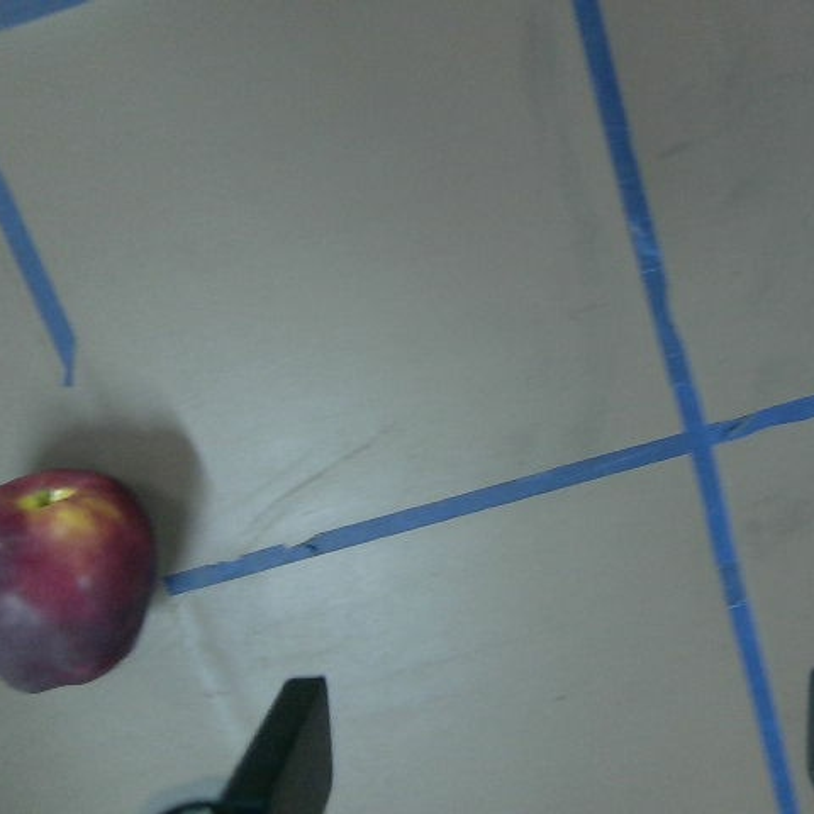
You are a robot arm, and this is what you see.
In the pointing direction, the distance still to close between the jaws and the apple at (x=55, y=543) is 0.14 metres.
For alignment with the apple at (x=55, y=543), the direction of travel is left.
